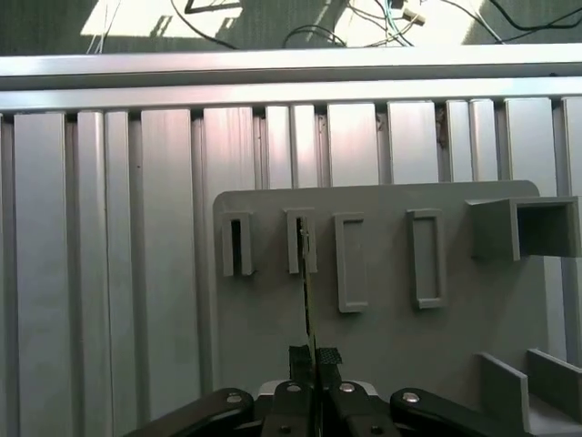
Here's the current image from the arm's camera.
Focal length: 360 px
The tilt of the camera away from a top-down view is 3°.
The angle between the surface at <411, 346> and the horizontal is 1°.
